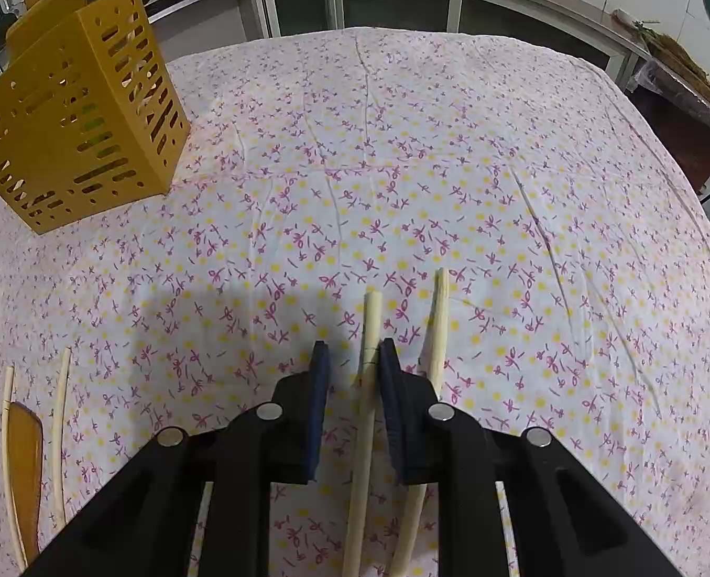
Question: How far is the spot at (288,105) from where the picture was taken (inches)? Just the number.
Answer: 8

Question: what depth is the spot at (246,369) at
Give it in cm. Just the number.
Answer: 12

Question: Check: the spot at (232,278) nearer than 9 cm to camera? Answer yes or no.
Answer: No

